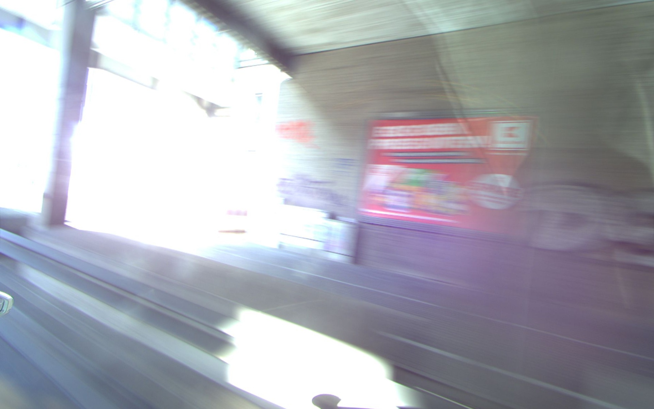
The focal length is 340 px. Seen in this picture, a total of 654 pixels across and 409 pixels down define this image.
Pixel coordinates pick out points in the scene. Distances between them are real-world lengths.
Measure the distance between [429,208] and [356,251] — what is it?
2215mm

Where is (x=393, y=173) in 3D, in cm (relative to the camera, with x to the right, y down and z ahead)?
(170, -99, 874)

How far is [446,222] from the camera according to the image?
8023mm

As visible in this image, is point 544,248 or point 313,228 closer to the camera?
point 544,248

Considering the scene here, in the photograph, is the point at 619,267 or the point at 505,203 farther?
the point at 619,267

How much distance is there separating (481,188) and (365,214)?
2.92 meters

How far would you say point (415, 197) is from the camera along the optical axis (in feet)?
27.7

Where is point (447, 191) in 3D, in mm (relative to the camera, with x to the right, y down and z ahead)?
(2848, -505, 8058)

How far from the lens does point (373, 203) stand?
8.99m

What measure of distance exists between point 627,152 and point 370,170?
17.4ft

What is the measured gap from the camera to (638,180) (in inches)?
251

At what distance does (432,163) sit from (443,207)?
1086mm

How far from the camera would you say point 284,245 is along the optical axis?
9972 millimetres

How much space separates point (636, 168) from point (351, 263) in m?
6.22

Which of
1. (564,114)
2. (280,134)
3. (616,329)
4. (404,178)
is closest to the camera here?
(564,114)

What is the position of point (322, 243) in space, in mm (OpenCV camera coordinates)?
(-178, 793, 9381)

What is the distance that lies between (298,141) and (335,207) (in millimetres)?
2389

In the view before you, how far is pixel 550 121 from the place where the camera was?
1832 millimetres

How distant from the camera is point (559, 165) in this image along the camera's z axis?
1.81 metres

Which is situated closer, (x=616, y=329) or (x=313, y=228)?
(x=616, y=329)

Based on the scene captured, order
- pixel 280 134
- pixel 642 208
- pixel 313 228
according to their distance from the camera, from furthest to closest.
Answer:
pixel 280 134 > pixel 313 228 > pixel 642 208

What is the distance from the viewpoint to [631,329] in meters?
5.63

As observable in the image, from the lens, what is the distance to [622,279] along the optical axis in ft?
20.7
